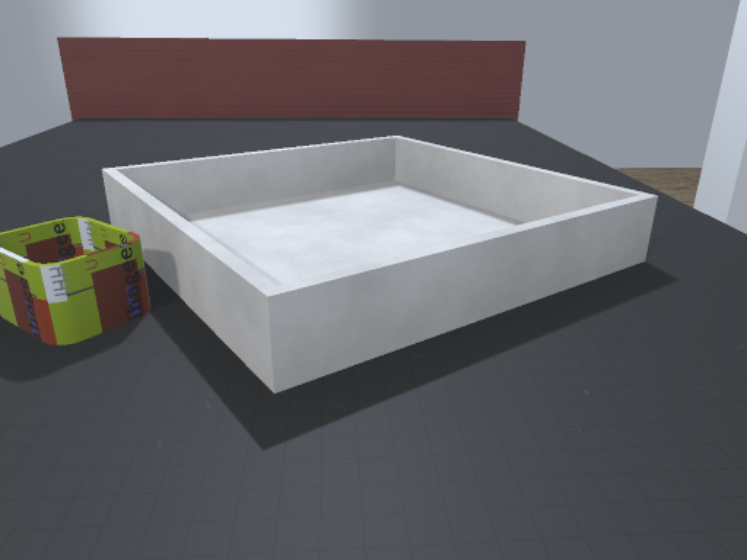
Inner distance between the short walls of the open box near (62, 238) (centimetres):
6.1
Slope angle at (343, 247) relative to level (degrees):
0
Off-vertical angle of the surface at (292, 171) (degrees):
0
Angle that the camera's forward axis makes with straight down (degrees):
67
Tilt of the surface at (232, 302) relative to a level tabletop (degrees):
90
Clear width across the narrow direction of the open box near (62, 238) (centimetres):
4.9
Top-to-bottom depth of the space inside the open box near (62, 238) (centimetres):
3.7
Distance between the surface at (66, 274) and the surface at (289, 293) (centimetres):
11.3
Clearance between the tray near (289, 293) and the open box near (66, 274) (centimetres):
1.7
